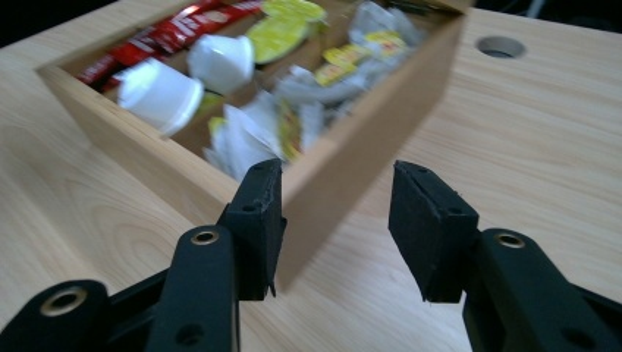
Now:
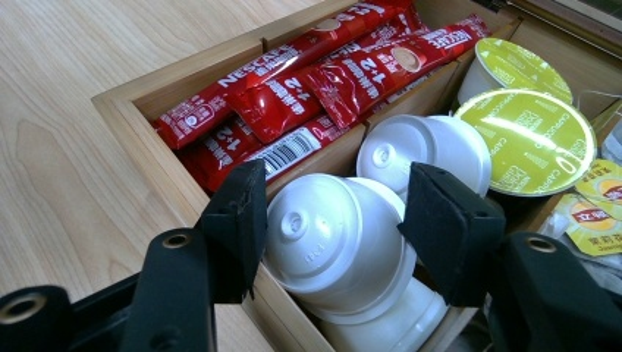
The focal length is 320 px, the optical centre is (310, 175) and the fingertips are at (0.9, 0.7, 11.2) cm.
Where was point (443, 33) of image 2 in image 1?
[245, 2]
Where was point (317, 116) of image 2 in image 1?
[161, 51]
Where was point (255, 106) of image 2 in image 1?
[124, 52]
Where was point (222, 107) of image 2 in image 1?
[109, 60]
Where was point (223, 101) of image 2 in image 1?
[109, 57]
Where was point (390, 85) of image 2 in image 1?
[204, 29]
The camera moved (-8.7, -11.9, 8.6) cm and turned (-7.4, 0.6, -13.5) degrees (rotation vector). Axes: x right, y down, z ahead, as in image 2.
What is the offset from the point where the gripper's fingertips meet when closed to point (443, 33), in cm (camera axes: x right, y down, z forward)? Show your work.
Same point in image 1: (245, 2)
Lens distortion: small
With the camera's turn undone = (245, 2) rotated by (7.4, -0.6, 13.5) degrees = (287, -68)
Parallax in x = 287 - 443 = -156 px
Pixels from centre = 287 - 310 = -23 px
Depth = (focal length * move right - pixels from centre * move ahead) / parallax = (320 * (-8.7) - (-23) * 8.6) / (-156) = (-2784 - (-197.8)) / (-156) = -2586.2 / (-156) = 16.6 cm
Right of the camera = (x - centre x) * depth / focal length = (443 - 310) * 16.6 / 320 = 6.9 cm
Down from the camera = (y - centre y) * depth / focal length = (33 - 175) * 16.6 / 320 = -7.4 cm
From the fingertips = (right, down, depth) - fingertips = (6.9, -7.4, 16.6) - (0.9, 0.7, 11.2) = (6.0, -8.1, 5.4) cm
Between the fingers? no
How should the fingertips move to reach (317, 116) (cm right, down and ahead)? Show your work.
Same point in image 1: (161, 51)
Lens distortion: small
With the camera's turn undone = (161, 51) rotated by (7.4, -0.6, 13.5) degrees = (187, -35)
Parallax in y = -35 - 116 = -151 px
Pixels from centre = -35 - 175 = -210 px
Depth = (focal length * move down - pixels from centre * move ahead) / parallax = (320 * (-11.9) - (-210) * 8.6) / (-151) = (-3808 - (-1806)) / (-151) = -2002 / (-151) = 13.3 cm
Right of the camera = (x - centre x) * depth / focal length = (317 - 310) * 13.3 / 320 = 0.3 cm
Down from the camera = (y - centre y) * depth / focal length = (116 - 175) * 13.3 / 320 = -2.5 cm
From the fingertips = (right, down, depth) - fingertips = (0.3, -2.5, 13.3) - (0.9, 0.7, 11.2) = (-0.6, -3.2, 2.1) cm
Between the fingers? no
